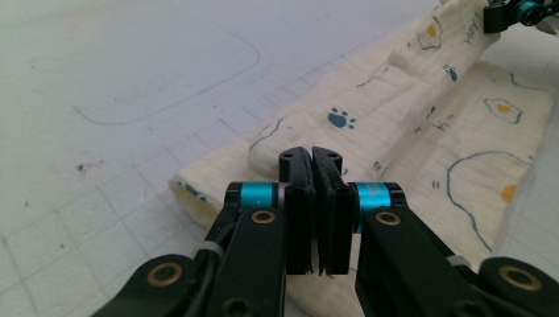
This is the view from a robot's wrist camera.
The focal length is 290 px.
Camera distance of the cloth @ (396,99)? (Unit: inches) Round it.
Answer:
Approx. 7 in.
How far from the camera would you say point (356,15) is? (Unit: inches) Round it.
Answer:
Approx. 13 in.
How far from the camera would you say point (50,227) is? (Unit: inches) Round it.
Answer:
Approx. 5 in.
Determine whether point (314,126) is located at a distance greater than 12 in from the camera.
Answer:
No.
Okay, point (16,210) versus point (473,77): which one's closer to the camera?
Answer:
Point (16,210).
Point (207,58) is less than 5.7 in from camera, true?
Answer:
No.
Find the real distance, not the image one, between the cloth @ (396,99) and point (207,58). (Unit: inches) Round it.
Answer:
Approx. 6 in.
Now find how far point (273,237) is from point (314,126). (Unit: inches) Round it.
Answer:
Approx. 4 in.
